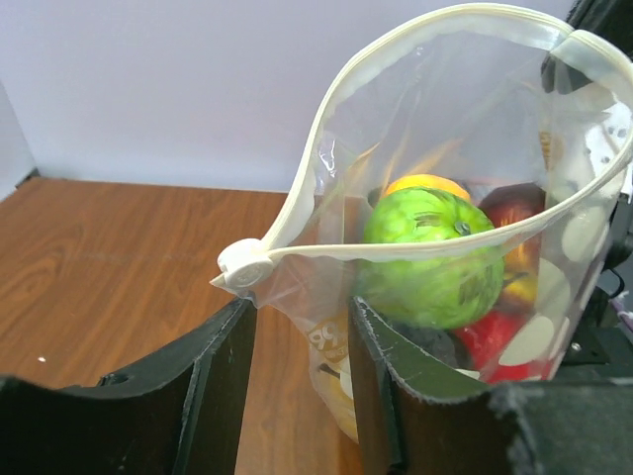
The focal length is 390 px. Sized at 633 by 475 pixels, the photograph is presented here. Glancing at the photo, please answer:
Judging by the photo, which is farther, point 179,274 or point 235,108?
point 235,108

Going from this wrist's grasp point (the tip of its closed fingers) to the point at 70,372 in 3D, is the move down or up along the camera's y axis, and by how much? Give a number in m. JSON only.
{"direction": "down", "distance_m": 0.101}

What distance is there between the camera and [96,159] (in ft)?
2.293

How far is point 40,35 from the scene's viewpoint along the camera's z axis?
57.5 centimetres

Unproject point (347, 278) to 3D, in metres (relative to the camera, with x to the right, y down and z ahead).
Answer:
(0.009, 0.014, 0.141)

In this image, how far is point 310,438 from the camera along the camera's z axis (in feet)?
1.072

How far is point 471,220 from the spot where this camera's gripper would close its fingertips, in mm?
93

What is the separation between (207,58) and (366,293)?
57.1 cm

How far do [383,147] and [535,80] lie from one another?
7.6cm

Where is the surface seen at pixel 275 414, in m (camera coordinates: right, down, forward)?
(-0.042, 0.155, 0.343)

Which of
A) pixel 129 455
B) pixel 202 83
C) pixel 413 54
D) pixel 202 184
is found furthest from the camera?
pixel 202 184

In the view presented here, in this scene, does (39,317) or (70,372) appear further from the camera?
(39,317)

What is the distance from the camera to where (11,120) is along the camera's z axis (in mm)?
640

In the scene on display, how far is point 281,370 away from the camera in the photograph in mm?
379

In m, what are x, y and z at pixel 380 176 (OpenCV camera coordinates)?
(0.030, -0.033, 0.202)

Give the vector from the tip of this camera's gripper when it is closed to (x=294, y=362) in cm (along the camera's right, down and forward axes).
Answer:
(-2.1, 9.8, 23.8)

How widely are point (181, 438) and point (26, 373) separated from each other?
0.398 m

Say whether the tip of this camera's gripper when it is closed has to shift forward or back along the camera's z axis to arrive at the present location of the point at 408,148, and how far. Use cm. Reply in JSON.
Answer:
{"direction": "forward", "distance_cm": 5.8}

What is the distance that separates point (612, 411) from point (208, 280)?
18.62 inches

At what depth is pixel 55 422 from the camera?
0.039 m

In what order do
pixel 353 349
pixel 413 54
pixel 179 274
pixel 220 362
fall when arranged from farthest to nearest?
pixel 179 274
pixel 413 54
pixel 353 349
pixel 220 362

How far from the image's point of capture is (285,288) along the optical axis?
0.136m

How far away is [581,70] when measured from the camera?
16.1 cm

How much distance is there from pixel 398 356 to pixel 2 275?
549 mm

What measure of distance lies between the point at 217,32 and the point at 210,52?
0.032m

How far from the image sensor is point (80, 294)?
442mm

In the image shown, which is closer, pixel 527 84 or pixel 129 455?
pixel 129 455
